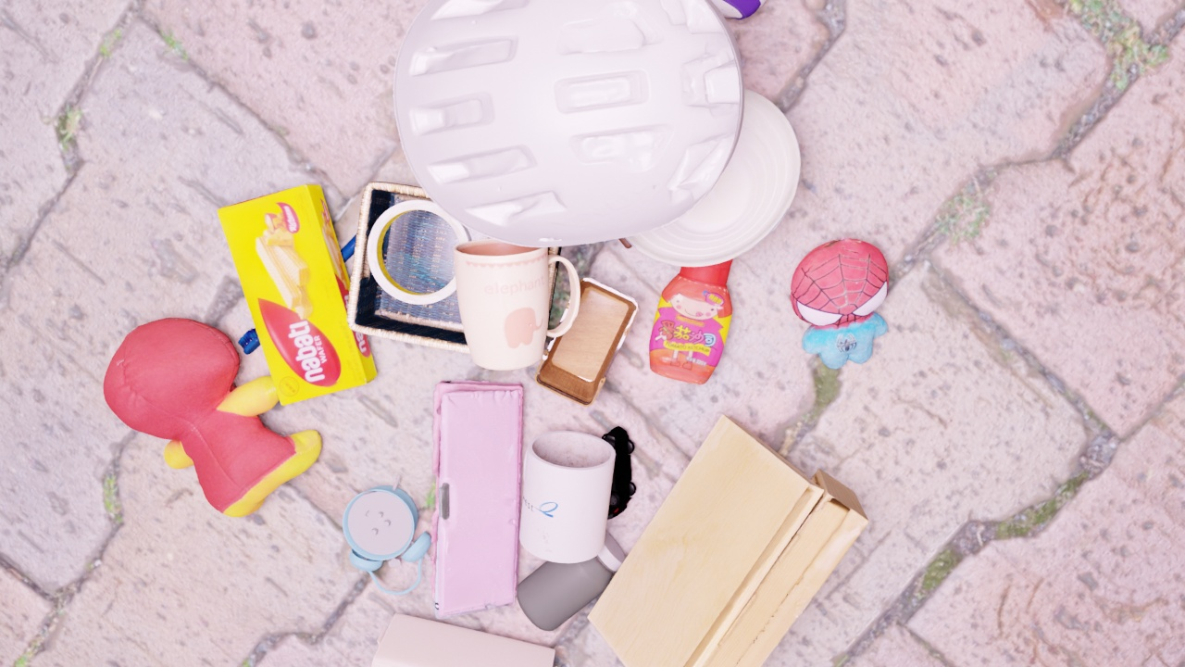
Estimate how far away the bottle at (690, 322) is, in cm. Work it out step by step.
Edge pixels: (726, 261), (697, 384)
Real span ≈ 12.2 cm
Apparent span = √((726 - 697)² + (384 - 261)²) = 126 px
Focal length ≈ 850 px
Distance from the camera = focal length × real span / apparent span = 850 × 12.2 / 126 = 82.3 cm
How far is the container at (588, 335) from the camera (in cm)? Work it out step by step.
Edge pixels: (613, 289), (561, 395)
Real span ≈ 11.5 cm
Apparent span = √((613 - 561)² + (395 - 289)²) = 118 px
Distance from the camera = focal length × real span / apparent span = 850 × 11.5 / 118 = 82.8 cm
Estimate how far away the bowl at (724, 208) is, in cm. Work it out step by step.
Edge pixels: (778, 108), (657, 261)
Real span ≈ 18.0 cm
Apparent span = √((778 - 657)² + (261 - 108)²) = 195 px
Distance from the camera = focal length × real span / apparent span = 850 × 18.0 / 195 = 78.5 cm
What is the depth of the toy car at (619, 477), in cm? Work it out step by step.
Edge pixels: (616, 426), (622, 511)
Real span ≈ 8.6 cm
Apparent span = √((622 - 616)² + (511 - 426)²) = 85 px
Distance from the camera = focal length × real span / apparent span = 850 × 8.6 / 85 = 86.0 cm
